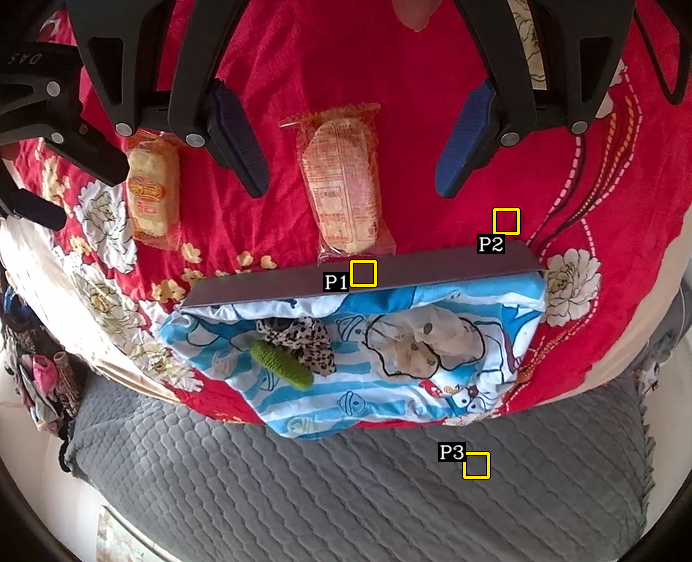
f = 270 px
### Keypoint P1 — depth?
7.5 inches

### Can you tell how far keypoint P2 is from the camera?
7.0 inches

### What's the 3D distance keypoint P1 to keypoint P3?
19.9 inches

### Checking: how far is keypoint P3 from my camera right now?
15.0 inches

